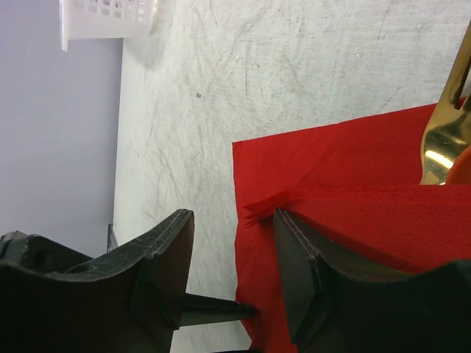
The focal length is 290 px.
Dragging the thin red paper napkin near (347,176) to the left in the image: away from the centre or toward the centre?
toward the centre
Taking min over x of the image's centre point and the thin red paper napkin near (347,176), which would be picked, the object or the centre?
the centre
